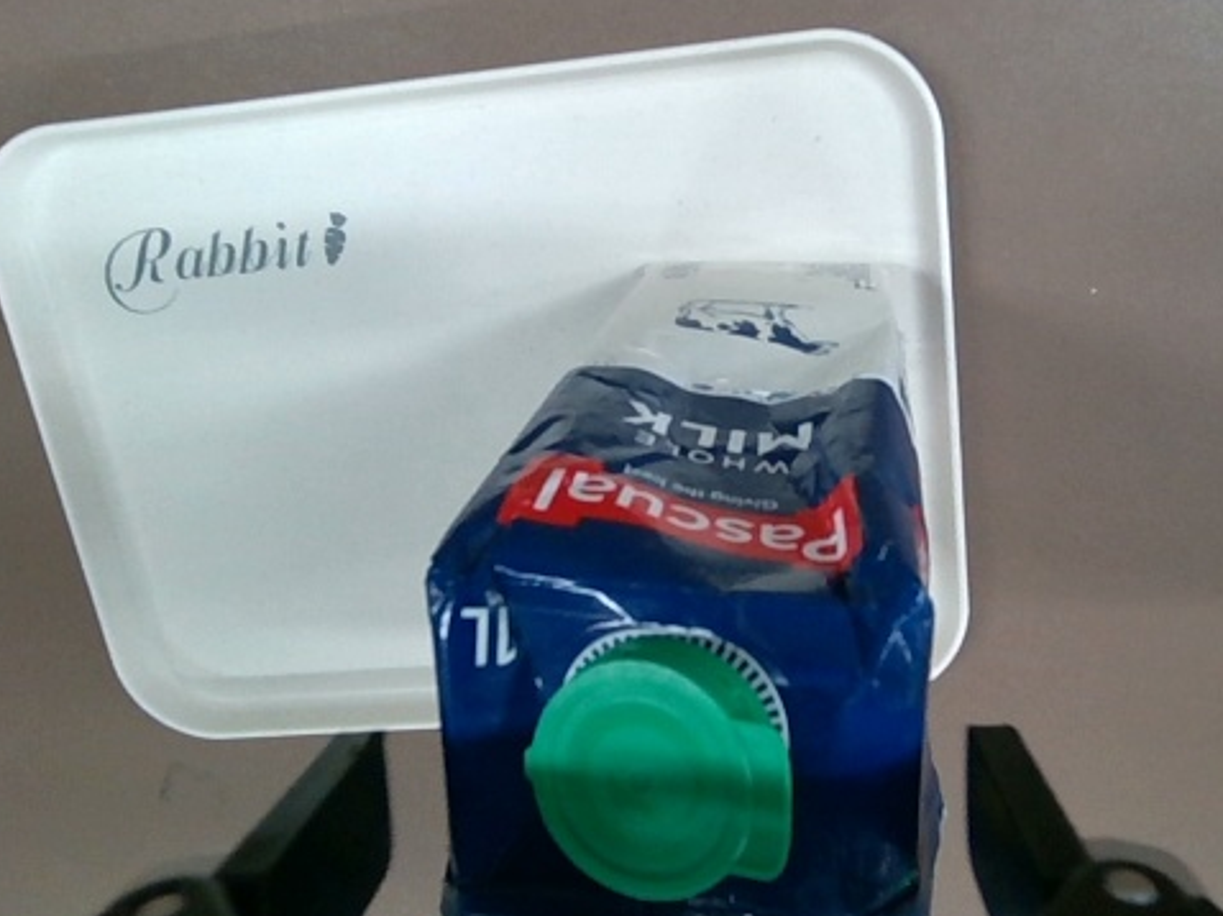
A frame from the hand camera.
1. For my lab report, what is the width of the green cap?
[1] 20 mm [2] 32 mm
2
